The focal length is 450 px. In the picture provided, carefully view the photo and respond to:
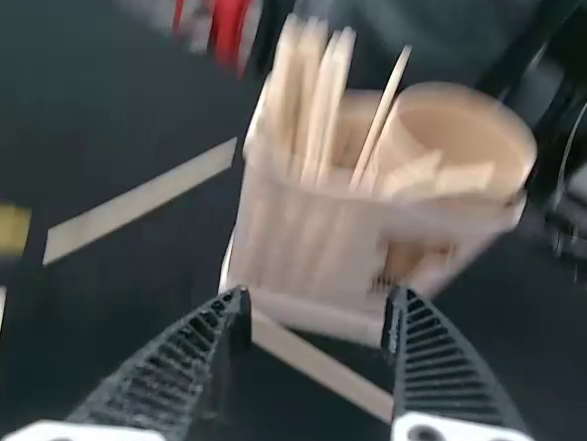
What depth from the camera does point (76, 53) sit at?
16.90 inches

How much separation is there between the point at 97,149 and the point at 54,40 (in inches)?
5.81

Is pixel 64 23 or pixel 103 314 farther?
pixel 64 23

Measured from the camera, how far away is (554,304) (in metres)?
0.401

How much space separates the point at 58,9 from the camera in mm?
457

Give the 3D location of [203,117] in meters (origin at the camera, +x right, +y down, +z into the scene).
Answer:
(-0.084, -0.096, 0.422)

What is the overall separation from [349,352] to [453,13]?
0.526m

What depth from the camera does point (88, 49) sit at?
436 millimetres

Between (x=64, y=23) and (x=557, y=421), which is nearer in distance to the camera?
(x=557, y=421)

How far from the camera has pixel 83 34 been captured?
44.7 centimetres

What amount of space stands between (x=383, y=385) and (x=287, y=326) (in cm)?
7.9

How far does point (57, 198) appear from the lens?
0.339 m

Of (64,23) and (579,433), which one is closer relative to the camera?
(579,433)

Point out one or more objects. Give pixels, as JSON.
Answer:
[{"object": "basket", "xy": [366, 244]}, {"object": "chopstick", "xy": [381, 116]}]

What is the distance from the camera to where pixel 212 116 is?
0.425m

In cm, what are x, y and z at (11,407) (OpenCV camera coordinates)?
(-16.4, 10.9, 25.8)

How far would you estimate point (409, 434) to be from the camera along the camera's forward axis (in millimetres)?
76

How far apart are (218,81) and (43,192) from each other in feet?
0.662
